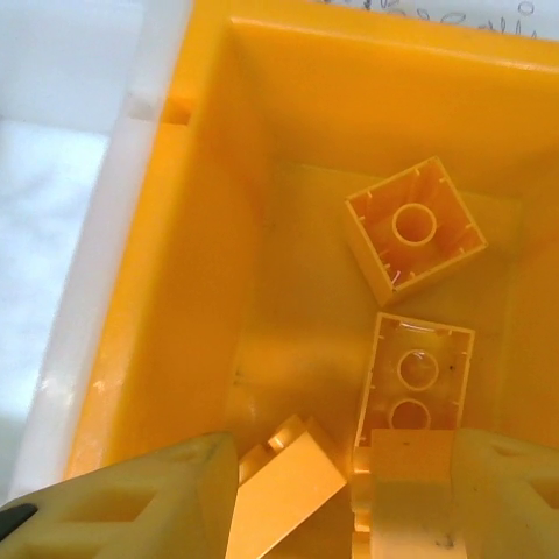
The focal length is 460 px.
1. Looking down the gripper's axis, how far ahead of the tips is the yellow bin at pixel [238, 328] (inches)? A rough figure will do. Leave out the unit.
3
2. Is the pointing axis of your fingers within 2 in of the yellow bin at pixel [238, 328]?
Yes
